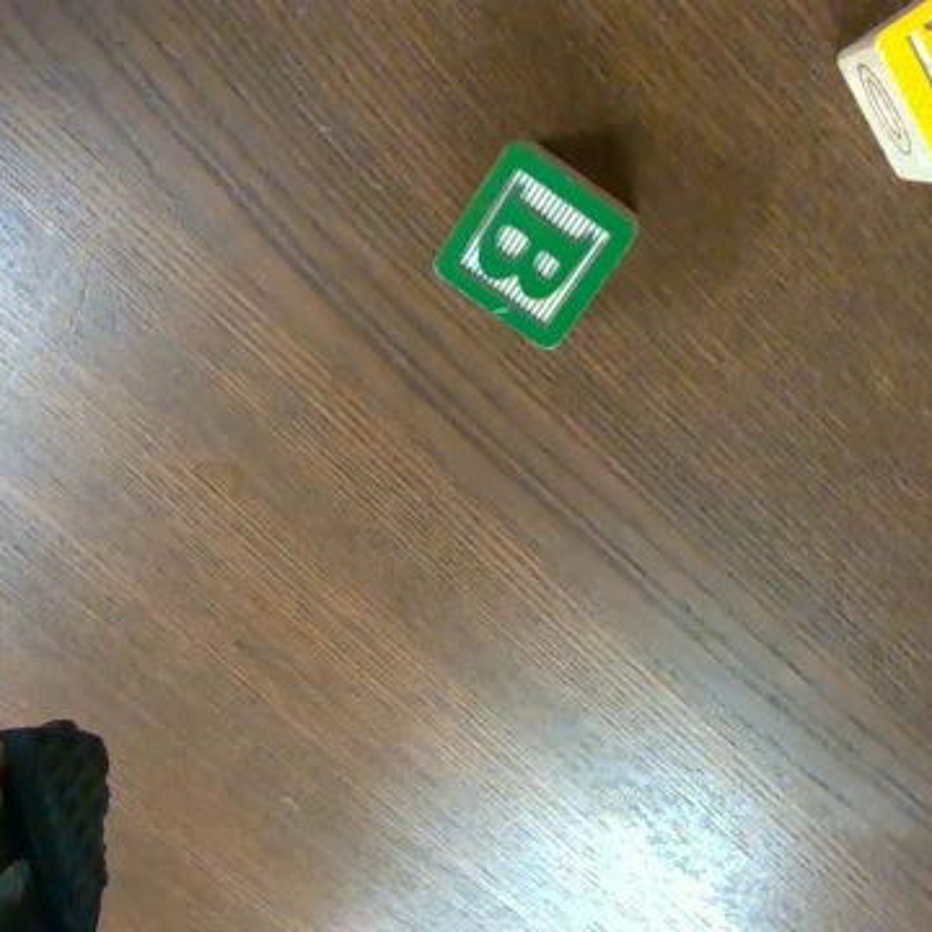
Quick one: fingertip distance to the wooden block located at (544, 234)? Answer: Close to 10.4 cm.
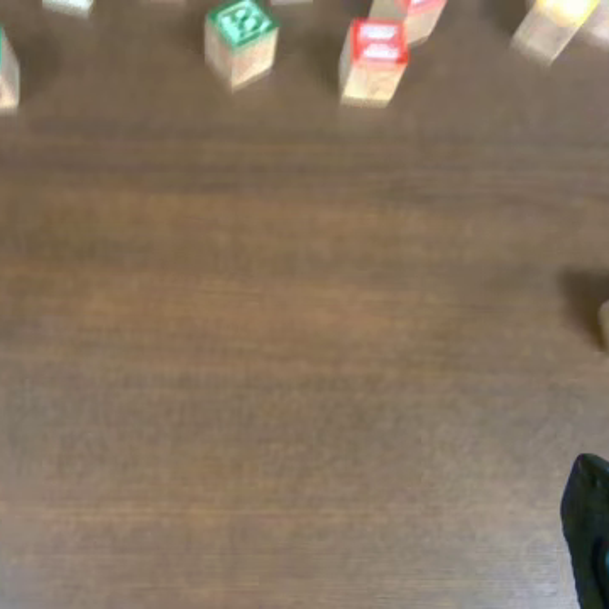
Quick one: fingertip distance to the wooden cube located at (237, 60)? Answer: Close to 27.0 cm.
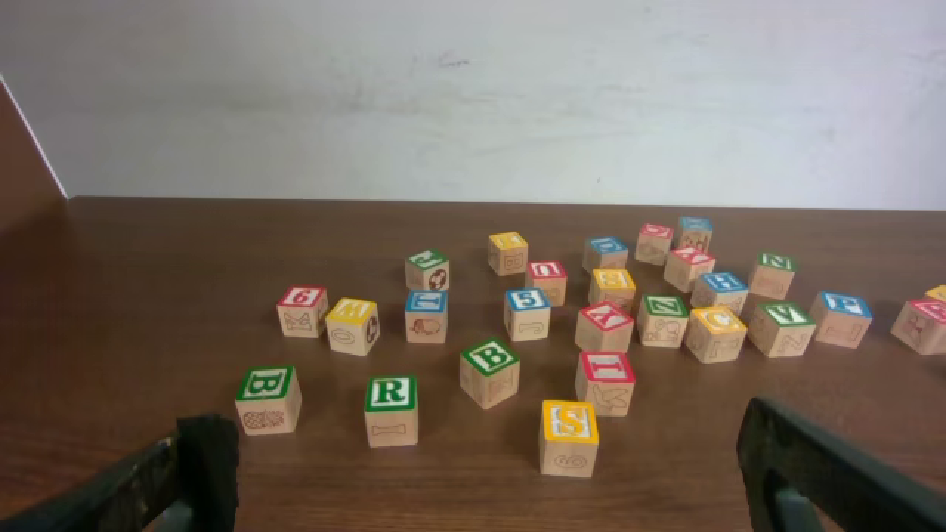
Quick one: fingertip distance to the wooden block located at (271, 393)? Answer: Close to 23.5 cm.
